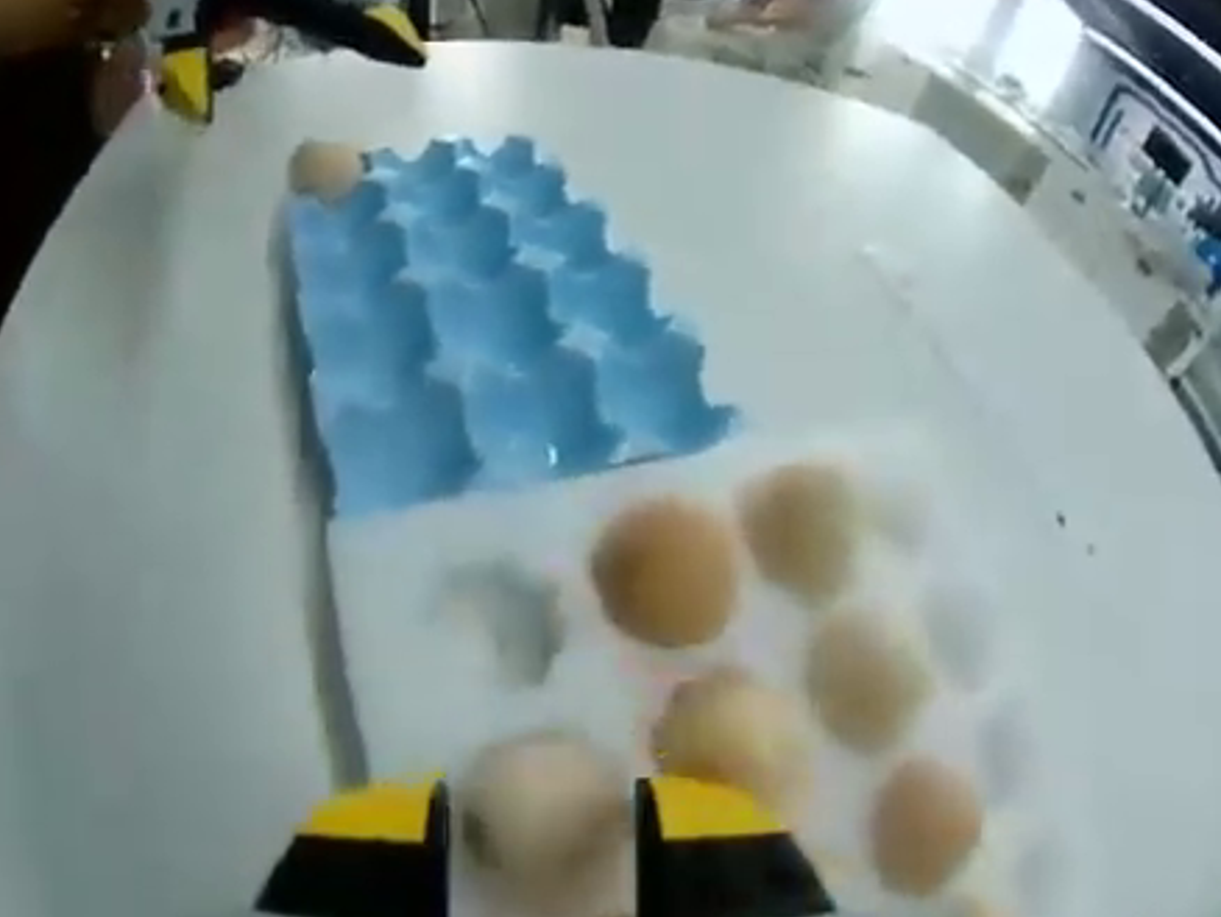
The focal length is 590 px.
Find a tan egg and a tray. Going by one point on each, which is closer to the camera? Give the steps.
Tan egg: at (667, 556), depth ~ 15.4 cm
Tray: at (489, 347), depth ~ 20.8 cm
Depths: 15.4 < 20.8
Closer: tan egg
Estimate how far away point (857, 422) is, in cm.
25.1
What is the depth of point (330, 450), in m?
0.17
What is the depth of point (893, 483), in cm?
19.9
